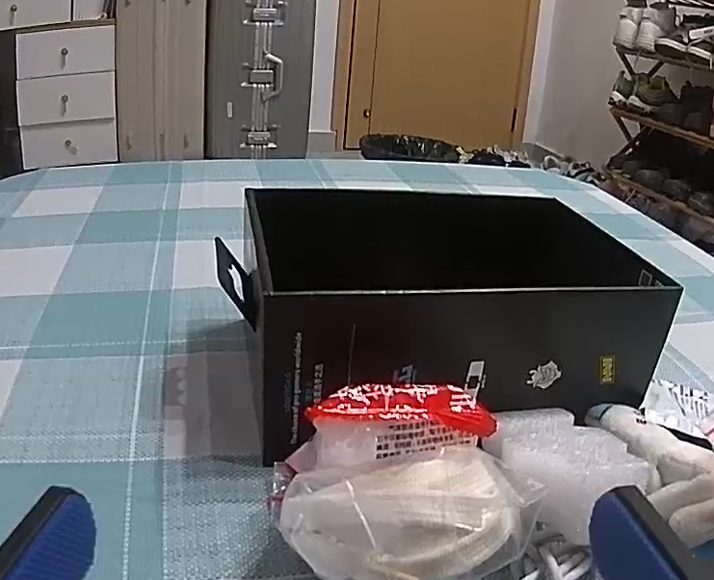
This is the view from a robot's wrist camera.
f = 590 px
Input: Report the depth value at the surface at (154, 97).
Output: approx. 1910 mm
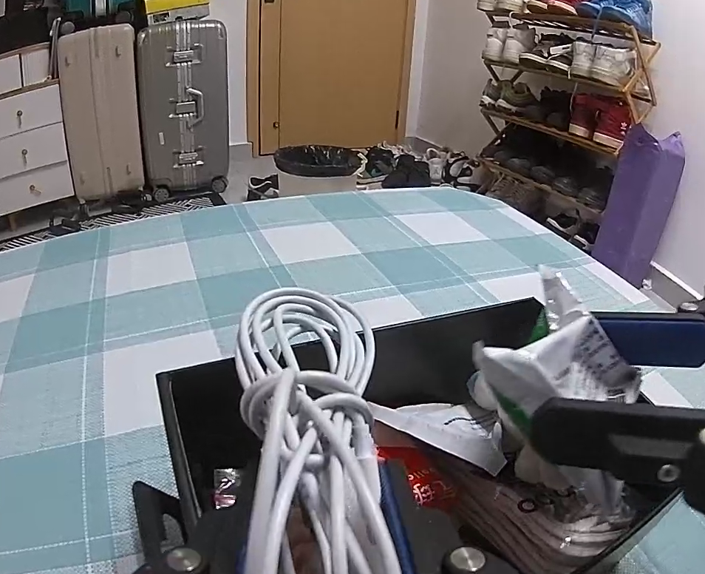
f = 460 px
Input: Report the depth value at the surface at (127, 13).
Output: approx. 1414 mm
